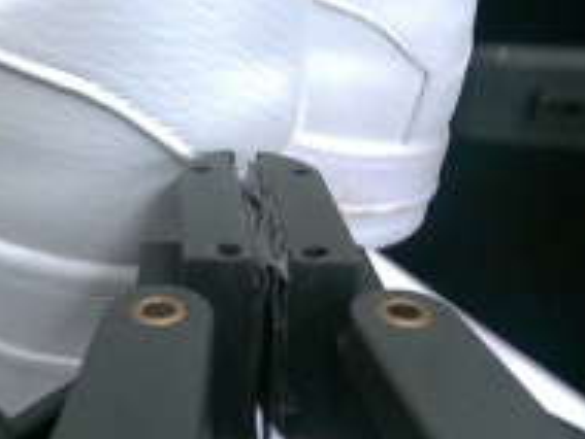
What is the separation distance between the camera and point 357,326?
0.074m

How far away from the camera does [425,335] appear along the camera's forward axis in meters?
0.074

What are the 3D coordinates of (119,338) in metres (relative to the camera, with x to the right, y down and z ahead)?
(-0.018, 0.013, 0.069)

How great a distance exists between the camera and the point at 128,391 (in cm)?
6.2

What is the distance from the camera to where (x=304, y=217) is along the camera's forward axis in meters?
0.094

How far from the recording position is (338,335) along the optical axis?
0.277 feet

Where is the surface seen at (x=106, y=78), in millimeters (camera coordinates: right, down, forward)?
(-34, -26, 121)

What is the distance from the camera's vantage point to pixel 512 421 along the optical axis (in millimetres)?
63

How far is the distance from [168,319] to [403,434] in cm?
2.7

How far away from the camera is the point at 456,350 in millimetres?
72

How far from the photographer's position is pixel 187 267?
0.084 m

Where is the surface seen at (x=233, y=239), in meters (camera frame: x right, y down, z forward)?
(-0.008, 0.003, 0.088)

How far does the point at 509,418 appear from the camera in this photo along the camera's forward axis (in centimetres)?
6.3
